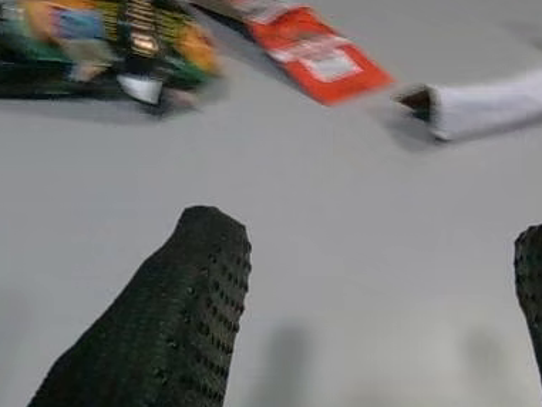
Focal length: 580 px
> Between the red wrapper @ x=307, y=46 and the black wrapper @ x=74, y=40, what's closest to the camera?
The black wrapper.
> Tell which is farther away: point x=101, y=64 or point x=189, y=239.
Point x=101, y=64 is further.
> Distance of the white roll @ x=487, y=104 from the lens in millimetres? No need to be exact.
265 mm or so.
